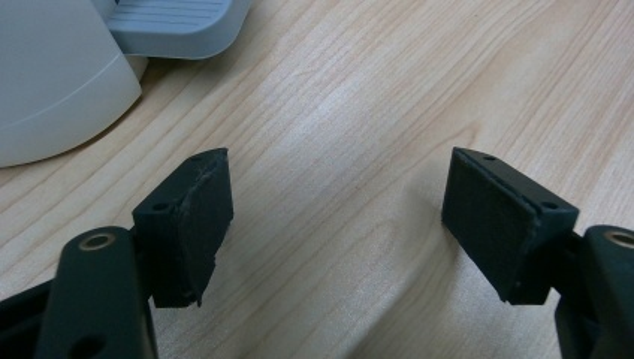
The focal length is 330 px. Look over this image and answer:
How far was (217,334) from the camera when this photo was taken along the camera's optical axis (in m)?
0.090

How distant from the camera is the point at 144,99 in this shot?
0.124 meters

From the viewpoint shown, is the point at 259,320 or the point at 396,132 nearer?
the point at 259,320

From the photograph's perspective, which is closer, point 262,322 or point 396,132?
point 262,322

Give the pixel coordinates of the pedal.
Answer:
(175, 26)

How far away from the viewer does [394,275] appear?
0.098 metres

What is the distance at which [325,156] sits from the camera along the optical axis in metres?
0.115

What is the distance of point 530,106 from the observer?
12.5cm

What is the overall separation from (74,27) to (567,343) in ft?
0.454

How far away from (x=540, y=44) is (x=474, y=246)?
0.112 m

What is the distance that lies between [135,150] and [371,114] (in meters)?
0.087

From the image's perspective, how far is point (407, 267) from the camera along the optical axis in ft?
0.324

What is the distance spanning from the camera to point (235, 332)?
91 millimetres

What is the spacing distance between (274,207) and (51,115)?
74mm

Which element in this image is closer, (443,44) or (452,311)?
(452,311)

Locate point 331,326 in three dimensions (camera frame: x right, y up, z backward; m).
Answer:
(0.004, -0.042, -0.091)

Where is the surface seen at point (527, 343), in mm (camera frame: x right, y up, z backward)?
(58, -45, -89)

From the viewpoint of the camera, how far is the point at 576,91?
5.05 inches
